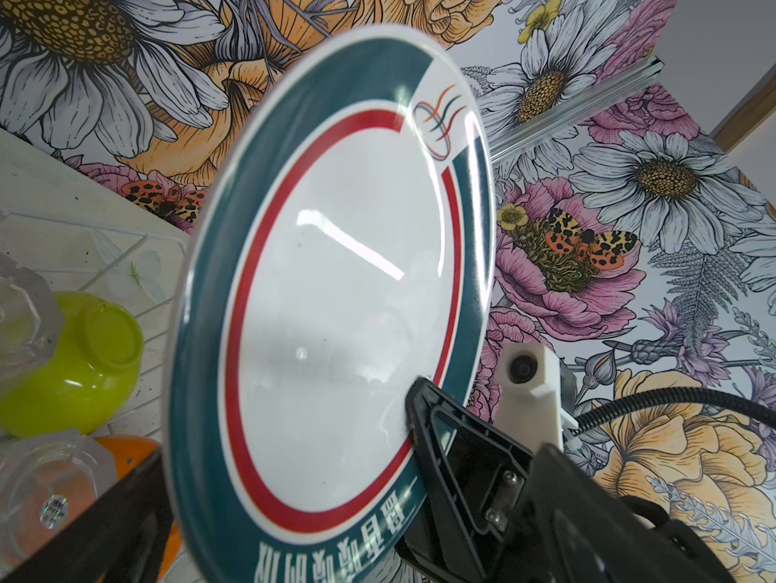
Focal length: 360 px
- In the camera view, which horizontal direction from the gripper is the dish rack at 88,257 in?
= left
- If a person carried the lime-green bowl at 74,393 to the dish rack at 88,257, would they be moving it farther from the camera or closer to the camera?
= farther
- In the frame, are the gripper jaws left or right of the lime-green bowl at 74,393?
= right
- In this shot from the gripper camera, is the plate at 332,295 misaligned by more than 1 centimeter from the direction the gripper points? Reply YES or NO.
= YES.
- If the lime-green bowl at 74,393 were slid to the dish rack at 88,257, which way would it move in the image, down or up?
= up
- camera-relative depth of the plate at 332,295 versus the lime-green bowl at 74,393: closer or farther?
= closer
